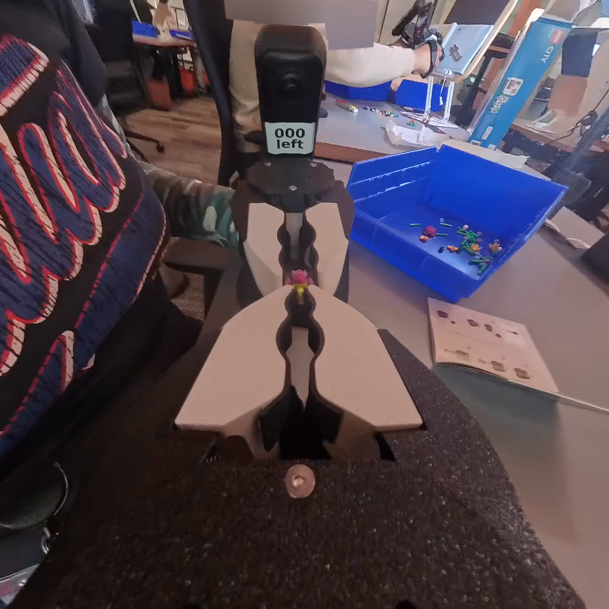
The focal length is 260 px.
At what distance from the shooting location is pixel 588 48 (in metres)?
1.708

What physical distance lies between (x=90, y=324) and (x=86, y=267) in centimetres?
3.2

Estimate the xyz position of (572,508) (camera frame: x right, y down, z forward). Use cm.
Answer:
(19.3, 14.7, 18.4)

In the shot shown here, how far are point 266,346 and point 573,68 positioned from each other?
10.288 feet

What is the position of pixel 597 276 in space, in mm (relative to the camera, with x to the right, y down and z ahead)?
(492, -48, 429)

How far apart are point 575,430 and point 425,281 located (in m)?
0.196

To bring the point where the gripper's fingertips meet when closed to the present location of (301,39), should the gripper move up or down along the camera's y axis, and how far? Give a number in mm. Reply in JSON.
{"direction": "up", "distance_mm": 148}

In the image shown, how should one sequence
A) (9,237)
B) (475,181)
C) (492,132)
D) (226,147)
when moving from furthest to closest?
(226,147) → (492,132) → (475,181) → (9,237)

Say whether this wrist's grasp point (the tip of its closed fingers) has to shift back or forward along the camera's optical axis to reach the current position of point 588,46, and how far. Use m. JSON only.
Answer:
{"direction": "forward", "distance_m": 1.567}

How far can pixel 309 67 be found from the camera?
0.520 feet

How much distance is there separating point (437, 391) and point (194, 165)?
9.050 feet

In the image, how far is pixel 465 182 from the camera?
0.477 meters

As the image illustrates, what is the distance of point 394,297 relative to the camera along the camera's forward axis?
0.316 metres

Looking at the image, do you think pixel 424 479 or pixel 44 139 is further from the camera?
pixel 44 139

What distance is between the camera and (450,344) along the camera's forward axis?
27.1cm

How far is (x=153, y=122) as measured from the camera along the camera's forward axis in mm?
2960

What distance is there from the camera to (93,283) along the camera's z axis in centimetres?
14.5

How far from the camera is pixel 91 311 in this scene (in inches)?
5.73

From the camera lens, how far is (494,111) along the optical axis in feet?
2.104

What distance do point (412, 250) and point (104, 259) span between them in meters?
0.300

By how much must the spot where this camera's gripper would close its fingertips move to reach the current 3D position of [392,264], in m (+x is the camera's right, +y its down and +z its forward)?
(0.126, -0.049, 0.216)

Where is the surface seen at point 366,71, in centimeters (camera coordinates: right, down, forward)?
(17.4, -65.8, 72.2)

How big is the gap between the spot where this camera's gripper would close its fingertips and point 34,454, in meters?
0.183

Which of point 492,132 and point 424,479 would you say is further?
point 492,132

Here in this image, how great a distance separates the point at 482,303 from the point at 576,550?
238 mm

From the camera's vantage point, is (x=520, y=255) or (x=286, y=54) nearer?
(x=286, y=54)

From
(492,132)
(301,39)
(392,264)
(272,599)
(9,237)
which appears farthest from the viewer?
(492,132)
